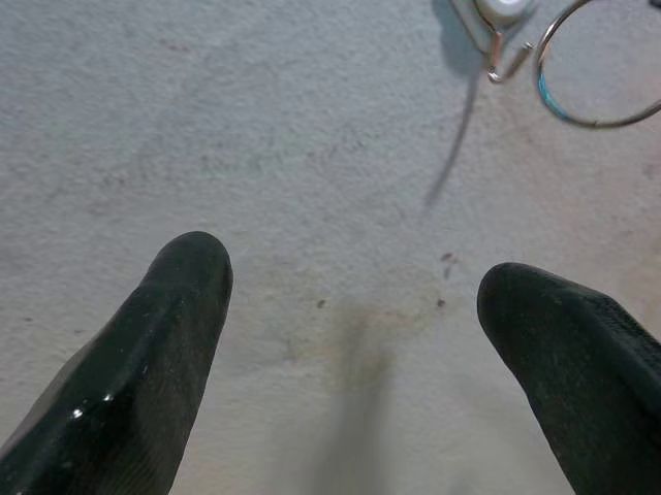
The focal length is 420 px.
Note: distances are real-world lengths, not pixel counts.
distance from pixel (321, 132) to pixel (67, 325) is roughly 11.7 centimeters
Between pixel (288, 420) and pixel (163, 34), the one that lies farther from the camera is pixel (288, 420).
In camera coordinates, pixel (67, 325) has a depth of 15.3 centimeters.
Of the two, pixel (83, 164) and pixel (321, 132), the farther is pixel (321, 132).
The camera depth at pixel (231, 417) is 19.6 centimeters.
